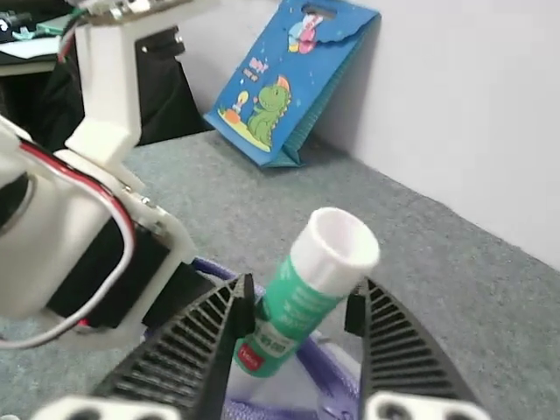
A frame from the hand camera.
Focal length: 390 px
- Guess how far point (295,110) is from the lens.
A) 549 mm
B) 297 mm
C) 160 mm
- A
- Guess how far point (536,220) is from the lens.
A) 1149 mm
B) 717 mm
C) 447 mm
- C
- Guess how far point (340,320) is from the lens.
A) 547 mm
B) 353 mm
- B
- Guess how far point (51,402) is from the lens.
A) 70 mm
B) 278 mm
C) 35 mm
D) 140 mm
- B
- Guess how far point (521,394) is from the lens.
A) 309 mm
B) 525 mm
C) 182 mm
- A
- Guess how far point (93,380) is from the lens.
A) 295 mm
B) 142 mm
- A
